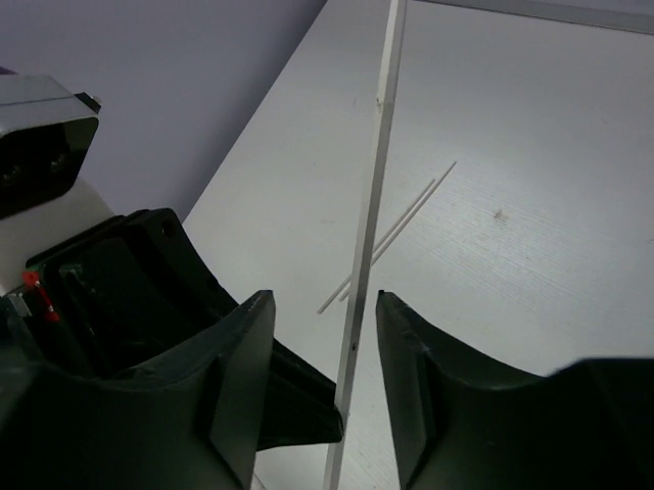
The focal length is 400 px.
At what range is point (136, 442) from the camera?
53mm

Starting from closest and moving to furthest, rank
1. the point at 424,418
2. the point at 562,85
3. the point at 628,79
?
the point at 424,418, the point at 628,79, the point at 562,85

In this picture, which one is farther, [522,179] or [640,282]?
[522,179]

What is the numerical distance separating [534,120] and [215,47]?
20.08 inches

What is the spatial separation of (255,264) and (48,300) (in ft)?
1.600

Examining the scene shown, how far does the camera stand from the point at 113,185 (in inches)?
26.37

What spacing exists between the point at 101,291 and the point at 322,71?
2.067ft

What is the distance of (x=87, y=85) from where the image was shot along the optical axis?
573 mm

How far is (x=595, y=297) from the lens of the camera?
0.395 metres

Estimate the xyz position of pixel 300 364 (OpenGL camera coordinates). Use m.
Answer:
(-0.010, -0.053, -0.176)

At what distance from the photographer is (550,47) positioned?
49.6 cm

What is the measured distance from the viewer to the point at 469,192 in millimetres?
492

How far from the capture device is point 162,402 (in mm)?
53

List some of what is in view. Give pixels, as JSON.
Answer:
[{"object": "thin white utensil", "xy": [379, 153]}]

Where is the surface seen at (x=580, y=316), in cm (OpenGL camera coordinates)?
(25.6, -7.3, -39.6)

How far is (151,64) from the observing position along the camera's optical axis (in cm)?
61.8

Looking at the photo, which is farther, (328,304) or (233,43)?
(233,43)

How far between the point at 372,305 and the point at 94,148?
0.488 m
